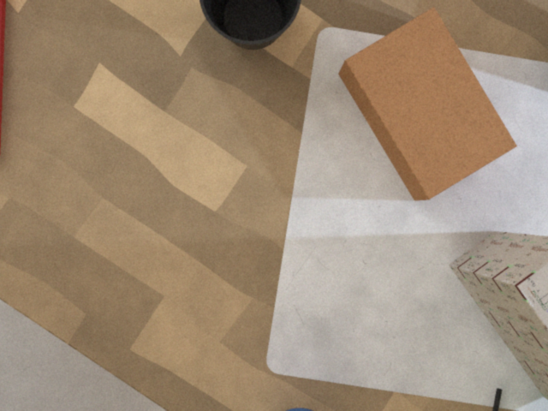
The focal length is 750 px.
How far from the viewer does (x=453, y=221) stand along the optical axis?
2.444 feet

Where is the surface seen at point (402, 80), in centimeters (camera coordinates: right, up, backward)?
(11.6, 11.3, -67.5)

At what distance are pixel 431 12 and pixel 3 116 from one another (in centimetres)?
42.6

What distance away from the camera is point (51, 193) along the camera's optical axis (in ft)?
2.445

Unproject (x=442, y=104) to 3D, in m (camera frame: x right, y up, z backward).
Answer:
(0.153, 0.092, -0.675)

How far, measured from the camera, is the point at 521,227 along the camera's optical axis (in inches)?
29.33

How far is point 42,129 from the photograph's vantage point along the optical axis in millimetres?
746

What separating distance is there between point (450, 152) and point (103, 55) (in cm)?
35.3

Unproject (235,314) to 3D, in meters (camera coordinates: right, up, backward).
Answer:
(-0.039, -0.109, -0.745)

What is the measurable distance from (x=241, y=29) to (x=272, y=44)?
34mm

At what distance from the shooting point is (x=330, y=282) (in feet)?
2.442

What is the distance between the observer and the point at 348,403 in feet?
2.442

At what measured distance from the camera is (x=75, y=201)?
74.5 centimetres

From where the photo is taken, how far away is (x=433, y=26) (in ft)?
2.217

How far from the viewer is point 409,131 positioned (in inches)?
26.58

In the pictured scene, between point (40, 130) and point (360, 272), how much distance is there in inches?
13.69
